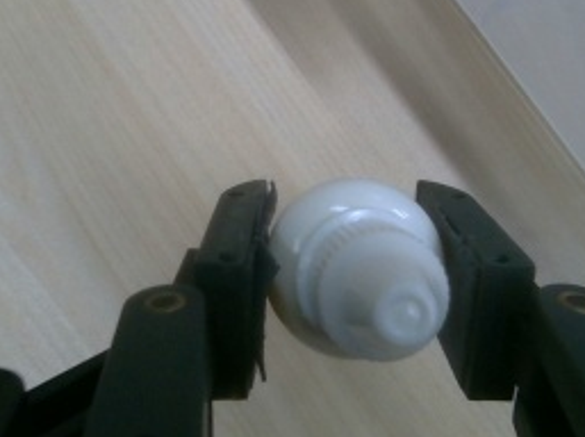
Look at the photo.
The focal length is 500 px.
Confirm or deny: the small white bottle is wider than 2.2 inches. Write 1 for yes and 0 for no. Answer: 0
The small white bottle is how far from the camera? Give it in inches. Answer: Close to 2.8 inches.
